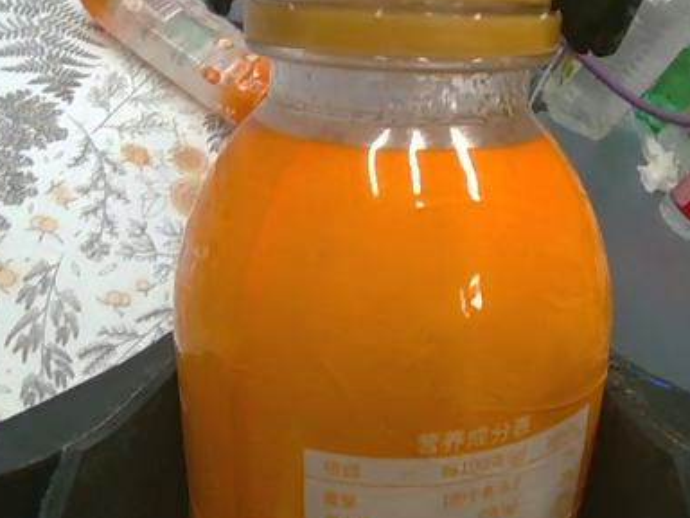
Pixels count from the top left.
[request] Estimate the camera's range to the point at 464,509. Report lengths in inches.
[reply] 3.3
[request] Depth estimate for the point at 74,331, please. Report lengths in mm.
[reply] 410
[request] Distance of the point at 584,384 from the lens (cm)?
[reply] 8.9
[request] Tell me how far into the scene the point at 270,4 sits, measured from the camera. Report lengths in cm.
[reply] 8.1
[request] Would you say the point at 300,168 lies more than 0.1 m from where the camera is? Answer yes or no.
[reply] no
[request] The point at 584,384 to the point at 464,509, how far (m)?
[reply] 0.022
